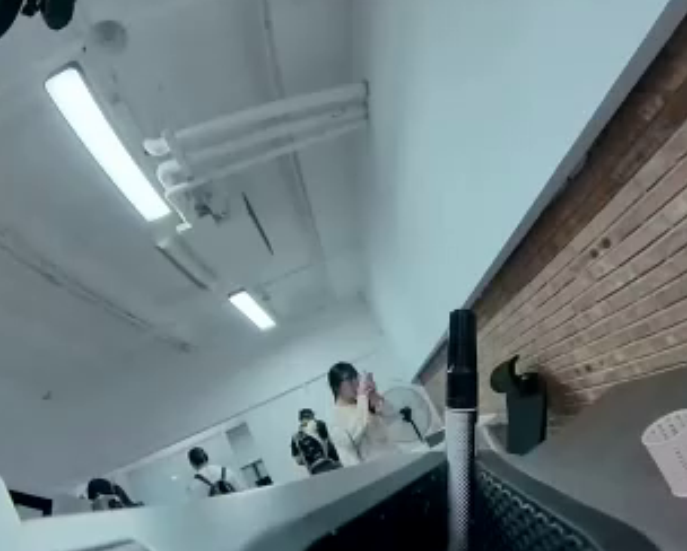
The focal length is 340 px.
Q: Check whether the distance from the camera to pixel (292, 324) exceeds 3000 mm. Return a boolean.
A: true
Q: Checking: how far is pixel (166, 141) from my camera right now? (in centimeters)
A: 183.8 cm
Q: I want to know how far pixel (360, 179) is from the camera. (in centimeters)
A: 293.2 cm
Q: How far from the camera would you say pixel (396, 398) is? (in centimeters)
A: 427.5 cm
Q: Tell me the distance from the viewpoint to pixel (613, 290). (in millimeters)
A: 829 mm
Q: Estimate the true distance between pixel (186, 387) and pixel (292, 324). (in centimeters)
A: 183.0 cm
